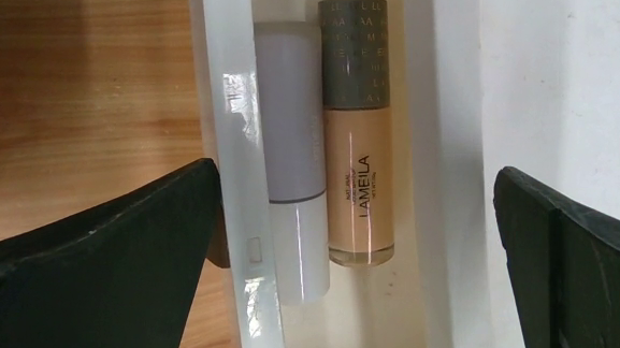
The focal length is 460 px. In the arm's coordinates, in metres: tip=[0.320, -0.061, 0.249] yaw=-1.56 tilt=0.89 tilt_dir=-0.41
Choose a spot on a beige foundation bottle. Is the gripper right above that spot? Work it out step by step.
Beige foundation bottle: at (354, 16)
Going straight down, the gripper lands at: (334, 162)
Offset right in the picture ≈ 0.008 m
Offset up in the picture ≈ 0.052 m
Picture right, in the arm's axes = (cos(yaw), sin(yaw)) = (cos(-1.56), sin(-1.56)) = (0.011, -1.000)
Picture up, in the arm's axes = (-sin(yaw), cos(yaw)) = (1.000, 0.011)
Move = offset right · picture right + offset up · picture up = 0.008 · (0.011, -1.000) + 0.052 · (1.000, 0.011) = (0.052, -0.007) m
New position = tip + move = (0.320, -0.061) + (0.052, -0.007) = (0.372, -0.068) m
Distance to move = √(0.052² + (-0.007)²) = 0.052 m
Lined up (within 0.02 m)? 0.052 ≥ 0.02, so no
